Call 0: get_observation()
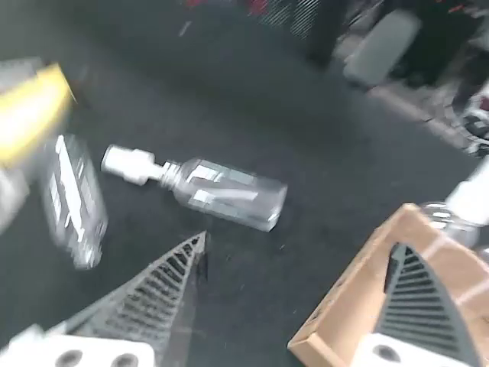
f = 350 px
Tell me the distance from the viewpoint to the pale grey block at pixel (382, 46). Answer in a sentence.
The distance between the lens and the pale grey block at pixel (382, 46) is 45.3 centimeters.
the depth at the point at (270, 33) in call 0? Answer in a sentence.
Looking through the camera, the point at (270, 33) in call 0 is about 43.2 centimeters away.
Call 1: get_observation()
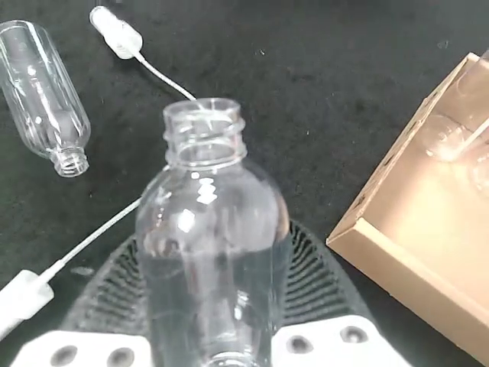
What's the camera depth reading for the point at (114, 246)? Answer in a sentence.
In camera coordinates, the point at (114, 246) has a depth of 22.0 centimeters.
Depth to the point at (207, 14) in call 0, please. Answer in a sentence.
From the lens, the point at (207, 14) in call 0 is about 43.5 centimeters away.
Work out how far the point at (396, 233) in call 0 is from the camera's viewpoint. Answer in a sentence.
The estimated depth of the point at (396, 233) in call 0 from the camera is 30.1 centimeters.
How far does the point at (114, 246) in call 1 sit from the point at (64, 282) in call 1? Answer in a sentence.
The point at (64, 282) in call 1 and the point at (114, 246) in call 1 sit about 3.5 centimeters from each other.
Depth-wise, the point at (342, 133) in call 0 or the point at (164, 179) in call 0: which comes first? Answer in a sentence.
In the comparison between the point at (342, 133) in call 0 and the point at (164, 179) in call 0, the closer to the camera is the point at (164, 179) in call 0.
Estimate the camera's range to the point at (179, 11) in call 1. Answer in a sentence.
The camera sees the point at (179, 11) in call 1 at a depth of 29.6 centimeters.
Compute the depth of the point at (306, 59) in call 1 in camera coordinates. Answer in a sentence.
The distance between the lens and the point at (306, 59) in call 1 is 28.4 centimeters.
